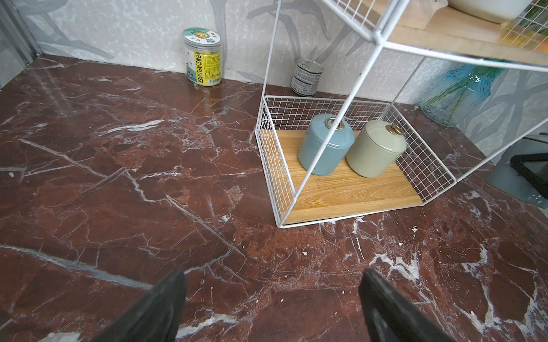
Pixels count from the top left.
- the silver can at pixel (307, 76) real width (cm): 6.6
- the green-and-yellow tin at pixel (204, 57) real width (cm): 7.9
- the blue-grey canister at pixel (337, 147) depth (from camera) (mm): 294
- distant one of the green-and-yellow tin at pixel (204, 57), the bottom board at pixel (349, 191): green-and-yellow tin
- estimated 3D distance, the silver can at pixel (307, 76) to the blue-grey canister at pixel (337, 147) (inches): 10.7
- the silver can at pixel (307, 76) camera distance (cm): 48.7
